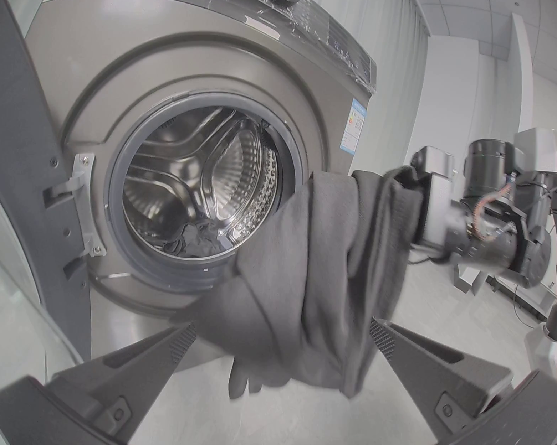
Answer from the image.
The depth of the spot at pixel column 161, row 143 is 407 mm.
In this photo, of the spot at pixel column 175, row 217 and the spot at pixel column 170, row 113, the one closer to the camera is the spot at pixel column 170, row 113.
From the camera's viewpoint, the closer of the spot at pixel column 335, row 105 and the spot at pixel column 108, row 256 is the spot at pixel column 108, row 256.
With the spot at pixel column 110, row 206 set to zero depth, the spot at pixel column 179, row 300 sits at 121 mm.
